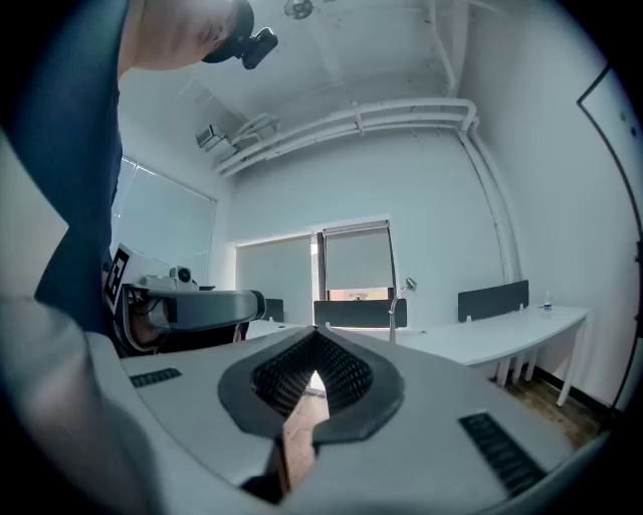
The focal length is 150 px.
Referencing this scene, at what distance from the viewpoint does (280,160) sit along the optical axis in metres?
1.95

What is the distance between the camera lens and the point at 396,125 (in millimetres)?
1268

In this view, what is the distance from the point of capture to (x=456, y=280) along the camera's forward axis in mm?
1042

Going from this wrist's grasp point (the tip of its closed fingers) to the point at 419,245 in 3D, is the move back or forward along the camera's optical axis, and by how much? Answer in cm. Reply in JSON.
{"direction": "forward", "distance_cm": 109.4}

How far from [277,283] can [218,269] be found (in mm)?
926

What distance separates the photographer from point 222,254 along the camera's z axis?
1.96 meters

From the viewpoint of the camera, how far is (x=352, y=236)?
63.68 inches

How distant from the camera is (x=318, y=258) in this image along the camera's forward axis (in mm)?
1713

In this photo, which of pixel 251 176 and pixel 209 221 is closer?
pixel 209 221

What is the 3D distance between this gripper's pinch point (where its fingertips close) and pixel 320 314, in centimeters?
132.2

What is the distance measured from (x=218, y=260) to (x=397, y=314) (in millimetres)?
2232

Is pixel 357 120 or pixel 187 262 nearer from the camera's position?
pixel 357 120

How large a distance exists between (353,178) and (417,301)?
4.457 feet

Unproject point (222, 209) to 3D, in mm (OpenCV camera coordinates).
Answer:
(-1461, -666, 1988)

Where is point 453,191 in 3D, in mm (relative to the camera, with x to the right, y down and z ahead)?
(1294, -614, 1142)

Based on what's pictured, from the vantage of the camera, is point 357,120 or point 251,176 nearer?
point 357,120

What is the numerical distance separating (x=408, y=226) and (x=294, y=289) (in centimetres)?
133.2

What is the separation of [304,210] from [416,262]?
1.24 meters

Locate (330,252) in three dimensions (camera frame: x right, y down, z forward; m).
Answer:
(0.101, -0.017, 1.671)

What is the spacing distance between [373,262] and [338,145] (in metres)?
1.49

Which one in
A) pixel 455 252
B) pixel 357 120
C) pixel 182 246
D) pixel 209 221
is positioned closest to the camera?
pixel 455 252

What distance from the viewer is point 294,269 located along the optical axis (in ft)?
5.65

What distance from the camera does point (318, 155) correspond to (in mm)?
1734

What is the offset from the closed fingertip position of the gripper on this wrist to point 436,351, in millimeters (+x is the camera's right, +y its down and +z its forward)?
(637, 476, 520)

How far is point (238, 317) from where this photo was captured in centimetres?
8.9

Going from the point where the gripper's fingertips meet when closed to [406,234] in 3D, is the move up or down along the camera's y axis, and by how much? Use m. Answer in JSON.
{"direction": "up", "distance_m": 0.229}

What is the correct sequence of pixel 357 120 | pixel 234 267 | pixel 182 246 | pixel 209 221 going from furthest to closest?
1. pixel 234 267
2. pixel 209 221
3. pixel 182 246
4. pixel 357 120
